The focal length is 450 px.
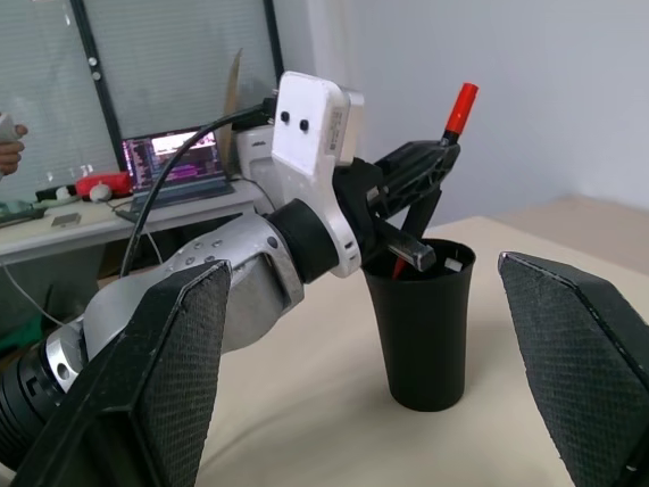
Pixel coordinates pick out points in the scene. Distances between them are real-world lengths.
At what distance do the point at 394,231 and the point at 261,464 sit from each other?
18.8 centimetres

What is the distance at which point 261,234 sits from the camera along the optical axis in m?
0.240

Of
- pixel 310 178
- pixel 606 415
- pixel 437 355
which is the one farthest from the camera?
pixel 437 355

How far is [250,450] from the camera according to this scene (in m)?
0.328

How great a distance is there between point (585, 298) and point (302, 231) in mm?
186

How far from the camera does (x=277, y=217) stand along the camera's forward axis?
25.8 cm

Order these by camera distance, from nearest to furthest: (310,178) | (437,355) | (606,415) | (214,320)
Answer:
(606,415) → (214,320) → (310,178) → (437,355)

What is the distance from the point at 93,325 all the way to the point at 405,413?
22.8 cm

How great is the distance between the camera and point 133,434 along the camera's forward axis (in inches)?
2.26

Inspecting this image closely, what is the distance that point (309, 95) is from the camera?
0.231 meters

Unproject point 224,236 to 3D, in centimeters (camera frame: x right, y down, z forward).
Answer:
(-5.5, -0.4, 24.7)

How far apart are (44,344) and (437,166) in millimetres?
255

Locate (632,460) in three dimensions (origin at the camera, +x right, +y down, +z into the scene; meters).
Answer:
(0.042, 0.030, 0.061)

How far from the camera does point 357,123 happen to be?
0.785 feet

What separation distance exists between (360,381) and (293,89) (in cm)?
25.0

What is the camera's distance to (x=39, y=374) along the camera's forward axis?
0.222m

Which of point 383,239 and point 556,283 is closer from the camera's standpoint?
point 556,283

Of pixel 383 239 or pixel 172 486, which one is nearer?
pixel 172 486

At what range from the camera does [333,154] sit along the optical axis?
9.35 inches

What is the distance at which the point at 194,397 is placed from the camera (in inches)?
3.00

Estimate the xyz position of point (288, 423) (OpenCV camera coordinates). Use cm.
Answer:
(-2.8, 14.1, 34.8)

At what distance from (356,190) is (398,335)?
0.386ft

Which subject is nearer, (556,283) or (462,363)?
(556,283)
